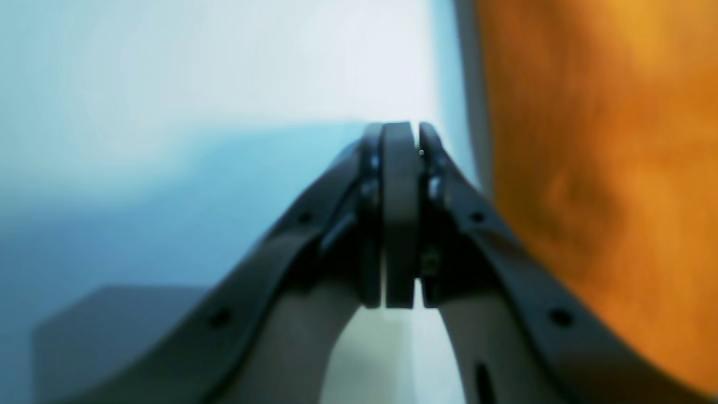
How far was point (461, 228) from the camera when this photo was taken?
0.262 feet

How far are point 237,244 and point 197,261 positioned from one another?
12 millimetres

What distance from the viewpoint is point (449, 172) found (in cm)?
9.7

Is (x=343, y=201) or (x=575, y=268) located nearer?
(x=343, y=201)

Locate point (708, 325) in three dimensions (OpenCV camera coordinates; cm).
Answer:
(12.1, 4.3, 14.1)

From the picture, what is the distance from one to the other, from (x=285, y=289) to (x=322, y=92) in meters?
0.075

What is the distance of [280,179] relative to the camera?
12.9 centimetres

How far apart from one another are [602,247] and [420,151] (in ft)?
0.237

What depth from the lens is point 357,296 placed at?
0.106 meters

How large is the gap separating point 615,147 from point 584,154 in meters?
0.011

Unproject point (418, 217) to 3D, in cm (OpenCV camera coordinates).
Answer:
(1.3, 0.3, 9.4)

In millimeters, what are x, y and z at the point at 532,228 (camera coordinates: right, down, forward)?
(56, 8, 136)

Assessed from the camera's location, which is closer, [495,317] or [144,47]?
[495,317]

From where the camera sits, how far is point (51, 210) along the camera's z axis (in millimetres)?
124

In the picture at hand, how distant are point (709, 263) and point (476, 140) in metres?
0.092

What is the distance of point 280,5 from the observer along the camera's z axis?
5.00 inches

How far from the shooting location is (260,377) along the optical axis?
0.210 ft

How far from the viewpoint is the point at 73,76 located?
0.122 meters

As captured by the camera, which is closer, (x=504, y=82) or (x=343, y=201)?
(x=343, y=201)

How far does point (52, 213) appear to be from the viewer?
0.124 m

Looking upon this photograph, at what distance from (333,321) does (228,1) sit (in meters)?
0.095
